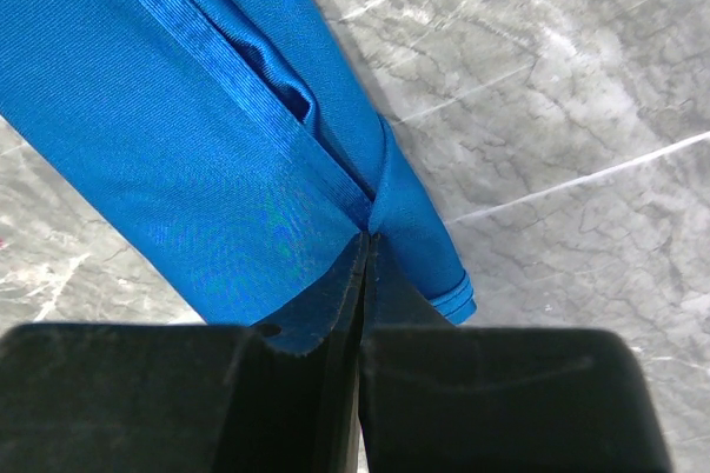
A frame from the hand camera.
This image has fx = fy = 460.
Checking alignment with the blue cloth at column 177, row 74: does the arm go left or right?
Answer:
Left
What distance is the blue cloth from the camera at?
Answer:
Approximately 12.9 cm
